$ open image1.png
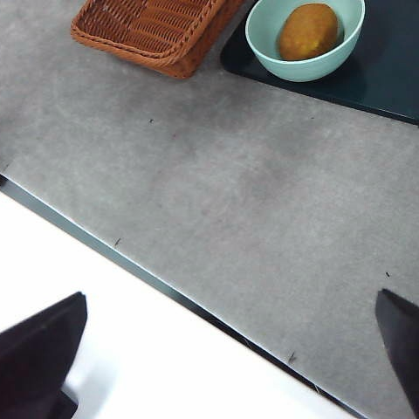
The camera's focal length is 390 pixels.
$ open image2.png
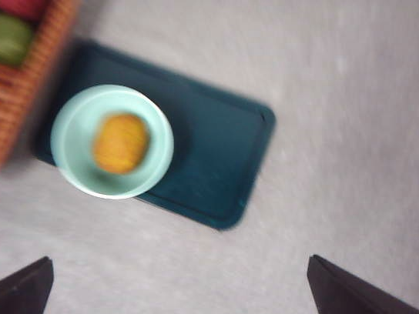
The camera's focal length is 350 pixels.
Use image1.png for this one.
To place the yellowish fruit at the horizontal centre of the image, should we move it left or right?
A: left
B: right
A: left
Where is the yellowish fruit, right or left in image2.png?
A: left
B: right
A: left
